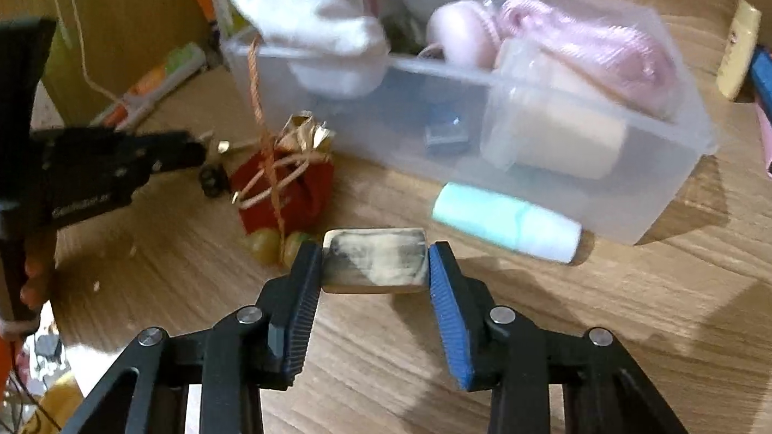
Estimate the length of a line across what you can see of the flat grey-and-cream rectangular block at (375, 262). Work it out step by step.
Physical span: about 2.4 cm
Edges: (375, 228), (375, 293)
Apparent span = 293 - 228 = 65 px
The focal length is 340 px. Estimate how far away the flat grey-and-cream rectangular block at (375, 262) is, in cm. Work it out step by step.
Depth = focal length * physical span / apparent span = 340 * 2.4 / 65 = 12.6 cm
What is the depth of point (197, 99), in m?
0.307
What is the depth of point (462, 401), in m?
0.102
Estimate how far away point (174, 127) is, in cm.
27.8
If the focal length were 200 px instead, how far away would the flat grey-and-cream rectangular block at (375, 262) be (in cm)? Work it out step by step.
Depth = focal length * physical span / apparent span = 200 * 2.4 / 65 = 7.4 cm
